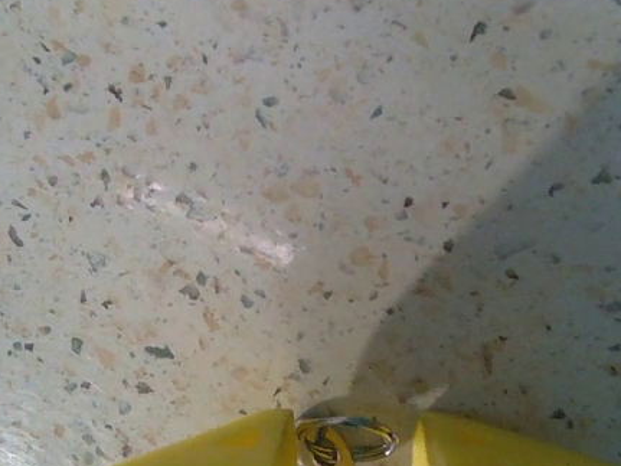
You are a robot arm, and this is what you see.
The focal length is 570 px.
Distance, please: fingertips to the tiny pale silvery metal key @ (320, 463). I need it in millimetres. 8 mm
